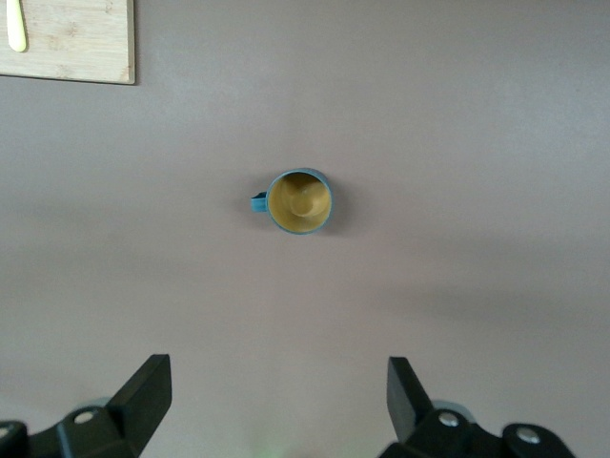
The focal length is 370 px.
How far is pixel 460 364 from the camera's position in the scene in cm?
59.2

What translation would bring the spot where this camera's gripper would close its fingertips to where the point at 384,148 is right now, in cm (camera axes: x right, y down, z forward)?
(12.1, -17.7, 36.2)

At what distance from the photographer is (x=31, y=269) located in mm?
620

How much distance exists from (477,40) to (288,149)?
290 mm

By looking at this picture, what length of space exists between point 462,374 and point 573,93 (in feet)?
1.450

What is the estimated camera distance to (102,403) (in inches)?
26.26

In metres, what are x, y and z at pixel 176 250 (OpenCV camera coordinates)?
(-0.209, 0.032, 0.589)

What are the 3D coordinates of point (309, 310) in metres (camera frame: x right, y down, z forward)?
(0.003, 0.129, 0.594)

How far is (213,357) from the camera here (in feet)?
2.062

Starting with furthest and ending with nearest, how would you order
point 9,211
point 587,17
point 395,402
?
point 9,211 > point 587,17 > point 395,402

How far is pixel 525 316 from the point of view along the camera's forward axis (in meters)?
0.564

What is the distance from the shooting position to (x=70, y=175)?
0.576 metres

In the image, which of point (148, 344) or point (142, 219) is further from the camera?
point (148, 344)

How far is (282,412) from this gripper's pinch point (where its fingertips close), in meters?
0.545

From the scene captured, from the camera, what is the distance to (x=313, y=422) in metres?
0.642

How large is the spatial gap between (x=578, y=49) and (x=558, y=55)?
0.024 metres

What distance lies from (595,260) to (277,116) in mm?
509

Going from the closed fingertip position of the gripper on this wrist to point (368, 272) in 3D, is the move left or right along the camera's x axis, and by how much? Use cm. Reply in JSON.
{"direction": "right", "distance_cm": 10.5}

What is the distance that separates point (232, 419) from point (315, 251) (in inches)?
13.73

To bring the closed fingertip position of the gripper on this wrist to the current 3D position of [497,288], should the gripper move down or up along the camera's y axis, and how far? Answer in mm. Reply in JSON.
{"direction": "down", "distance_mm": 29}

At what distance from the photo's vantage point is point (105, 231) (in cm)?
59.2

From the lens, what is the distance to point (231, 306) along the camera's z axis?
604 mm

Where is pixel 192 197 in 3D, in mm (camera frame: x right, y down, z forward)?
(-177, -50, 567)

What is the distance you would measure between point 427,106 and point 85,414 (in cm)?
51.5

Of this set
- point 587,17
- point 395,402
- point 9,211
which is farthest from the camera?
point 9,211

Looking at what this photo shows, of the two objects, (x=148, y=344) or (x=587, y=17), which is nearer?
(x=587, y=17)
